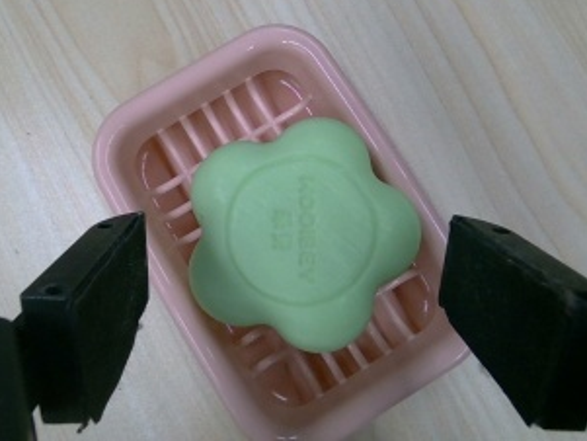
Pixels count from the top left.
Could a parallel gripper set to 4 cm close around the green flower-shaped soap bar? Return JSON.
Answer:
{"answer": false}
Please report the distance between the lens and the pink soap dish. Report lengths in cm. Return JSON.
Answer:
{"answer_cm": 15.5}
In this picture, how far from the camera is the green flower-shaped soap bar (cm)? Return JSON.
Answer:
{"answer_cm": 10.9}
